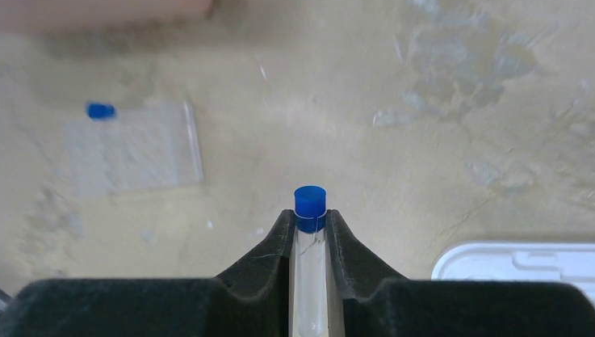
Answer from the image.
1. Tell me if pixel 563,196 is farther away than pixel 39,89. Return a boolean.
False
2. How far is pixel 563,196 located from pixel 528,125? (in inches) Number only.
2.1
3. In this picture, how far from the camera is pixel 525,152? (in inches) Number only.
9.2
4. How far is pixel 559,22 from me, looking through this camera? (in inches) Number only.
8.7
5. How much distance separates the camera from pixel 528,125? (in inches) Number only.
9.1
